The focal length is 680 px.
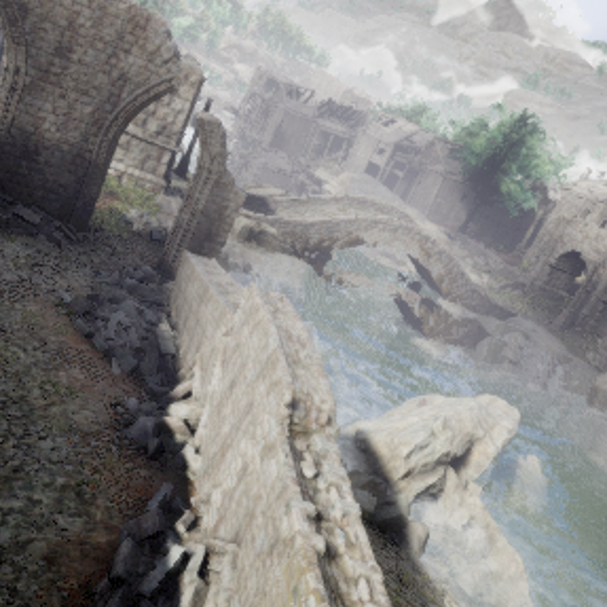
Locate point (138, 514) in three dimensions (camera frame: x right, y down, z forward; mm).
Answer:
(-2324, 2980, 9833)

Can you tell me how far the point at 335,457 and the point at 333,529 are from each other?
123cm

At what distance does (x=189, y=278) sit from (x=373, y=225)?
21834 millimetres

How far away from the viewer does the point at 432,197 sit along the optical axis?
7082 cm

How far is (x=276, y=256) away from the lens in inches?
1340

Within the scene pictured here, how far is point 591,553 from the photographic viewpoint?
22.3 m

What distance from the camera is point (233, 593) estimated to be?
7.72m

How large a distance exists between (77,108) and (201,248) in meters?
5.76

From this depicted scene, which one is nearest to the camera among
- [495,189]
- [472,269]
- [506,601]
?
[506,601]

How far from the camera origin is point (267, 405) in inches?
378

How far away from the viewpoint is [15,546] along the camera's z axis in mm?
8450

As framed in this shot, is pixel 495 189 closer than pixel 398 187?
Yes

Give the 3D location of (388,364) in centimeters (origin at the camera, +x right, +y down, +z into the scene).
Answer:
(397, 278, 3140)

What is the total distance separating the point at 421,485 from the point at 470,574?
90.2 inches

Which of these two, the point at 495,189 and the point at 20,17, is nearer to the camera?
the point at 20,17

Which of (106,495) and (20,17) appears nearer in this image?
(106,495)

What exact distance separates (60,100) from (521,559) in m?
17.0

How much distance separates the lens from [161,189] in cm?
3137

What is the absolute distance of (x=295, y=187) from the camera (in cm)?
7293

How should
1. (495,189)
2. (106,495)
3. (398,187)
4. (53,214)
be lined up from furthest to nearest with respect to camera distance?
(398,187) → (495,189) → (53,214) → (106,495)

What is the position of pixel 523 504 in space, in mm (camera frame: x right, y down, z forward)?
(7479, 6749, 23079)

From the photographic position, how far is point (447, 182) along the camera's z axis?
71.0 metres

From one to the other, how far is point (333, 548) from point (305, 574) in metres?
0.82
